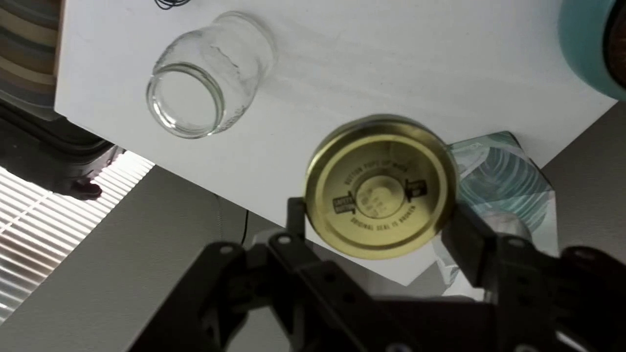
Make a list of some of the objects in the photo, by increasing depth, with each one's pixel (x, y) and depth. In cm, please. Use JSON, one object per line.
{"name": "clear glass jar", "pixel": [204, 81], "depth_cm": 26.9}
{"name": "teal round container", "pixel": [583, 24], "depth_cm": 30.9}
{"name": "teal tissue box", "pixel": [496, 175], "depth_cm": 35.5}
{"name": "striped fabric", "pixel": [29, 34], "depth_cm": 50.0}
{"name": "black plastic object", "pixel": [58, 156], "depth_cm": 80.8}
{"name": "striped fabric", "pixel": [39, 228], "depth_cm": 84.4}

